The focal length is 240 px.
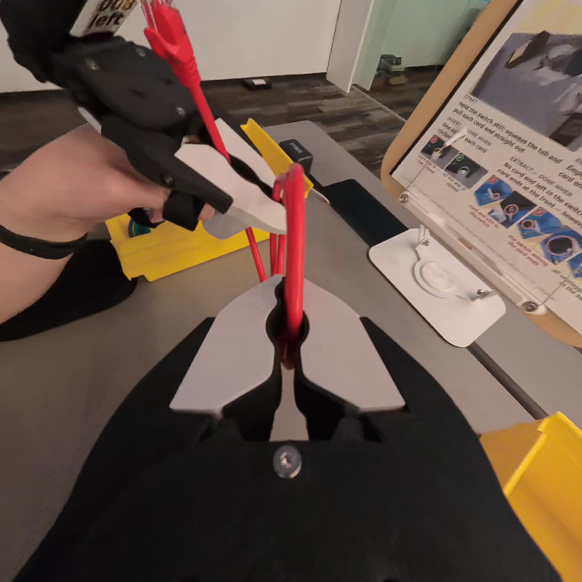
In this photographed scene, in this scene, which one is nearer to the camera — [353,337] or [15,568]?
[353,337]

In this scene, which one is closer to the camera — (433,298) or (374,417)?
(374,417)

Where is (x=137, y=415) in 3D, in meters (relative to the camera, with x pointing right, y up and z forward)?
(-0.039, -0.032, 0.062)

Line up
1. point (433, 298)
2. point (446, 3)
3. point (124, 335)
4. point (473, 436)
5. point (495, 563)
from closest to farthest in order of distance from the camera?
point (495, 563) → point (473, 436) → point (124, 335) → point (433, 298) → point (446, 3)

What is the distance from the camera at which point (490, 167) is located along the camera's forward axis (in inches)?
10.88

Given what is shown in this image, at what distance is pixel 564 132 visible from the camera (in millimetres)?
234

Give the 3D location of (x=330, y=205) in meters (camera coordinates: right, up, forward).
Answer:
(0.085, 0.183, 0.525)

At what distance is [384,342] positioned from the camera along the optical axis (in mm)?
85

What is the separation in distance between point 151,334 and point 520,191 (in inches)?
18.56

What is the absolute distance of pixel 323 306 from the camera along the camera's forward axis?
0.102 m

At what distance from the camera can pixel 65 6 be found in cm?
10.8

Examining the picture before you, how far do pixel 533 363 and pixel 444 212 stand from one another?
0.297m

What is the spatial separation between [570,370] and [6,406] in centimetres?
76.8

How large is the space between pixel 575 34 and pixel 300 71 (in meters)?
3.369

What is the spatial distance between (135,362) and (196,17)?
9.529 feet

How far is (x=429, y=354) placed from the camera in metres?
0.372

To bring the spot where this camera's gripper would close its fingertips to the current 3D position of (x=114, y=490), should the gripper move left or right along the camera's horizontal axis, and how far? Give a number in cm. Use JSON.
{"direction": "left", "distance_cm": 3.4}

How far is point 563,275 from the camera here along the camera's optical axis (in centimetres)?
25.0

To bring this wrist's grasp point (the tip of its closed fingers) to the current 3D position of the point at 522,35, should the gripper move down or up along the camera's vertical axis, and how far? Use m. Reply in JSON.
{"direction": "up", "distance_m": 0.246}

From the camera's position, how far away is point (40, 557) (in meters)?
0.041

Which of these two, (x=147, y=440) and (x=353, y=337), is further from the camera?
(x=353, y=337)

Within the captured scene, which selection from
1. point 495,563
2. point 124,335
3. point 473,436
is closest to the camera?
point 495,563

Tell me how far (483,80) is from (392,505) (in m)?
0.400

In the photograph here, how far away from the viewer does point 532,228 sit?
0.261 meters

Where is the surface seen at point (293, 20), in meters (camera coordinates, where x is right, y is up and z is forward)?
(0.022, 2.598, 2.348)

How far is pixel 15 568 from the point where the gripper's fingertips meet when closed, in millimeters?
346

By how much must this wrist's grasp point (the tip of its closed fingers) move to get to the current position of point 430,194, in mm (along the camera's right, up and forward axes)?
(185, 120, 176)
